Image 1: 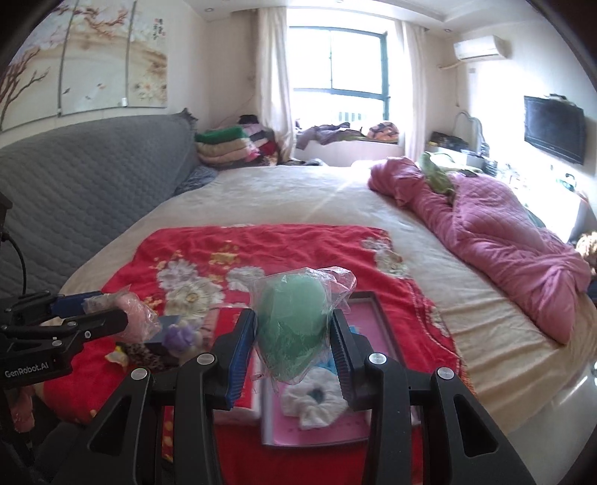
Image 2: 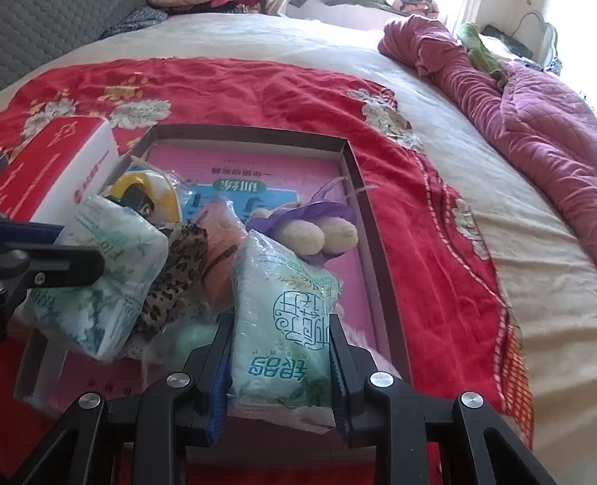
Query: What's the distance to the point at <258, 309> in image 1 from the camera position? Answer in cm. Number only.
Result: 12.0
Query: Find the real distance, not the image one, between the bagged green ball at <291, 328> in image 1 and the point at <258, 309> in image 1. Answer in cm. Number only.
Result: 2.2
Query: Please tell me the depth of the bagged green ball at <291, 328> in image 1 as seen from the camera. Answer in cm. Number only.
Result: 10.8
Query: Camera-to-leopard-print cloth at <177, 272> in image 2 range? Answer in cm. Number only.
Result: 15.4
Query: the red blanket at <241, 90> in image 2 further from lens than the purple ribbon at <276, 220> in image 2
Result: Yes.
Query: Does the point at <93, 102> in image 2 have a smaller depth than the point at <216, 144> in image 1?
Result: Yes.
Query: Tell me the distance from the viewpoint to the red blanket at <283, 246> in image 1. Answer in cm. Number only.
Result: 71.1
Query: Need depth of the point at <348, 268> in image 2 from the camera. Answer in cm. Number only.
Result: 23.9
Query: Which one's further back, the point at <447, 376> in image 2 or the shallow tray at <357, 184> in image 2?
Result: shallow tray at <357, 184> in image 2
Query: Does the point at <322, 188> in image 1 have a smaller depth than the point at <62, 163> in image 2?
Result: No.
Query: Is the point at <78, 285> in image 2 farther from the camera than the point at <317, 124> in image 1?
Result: No.
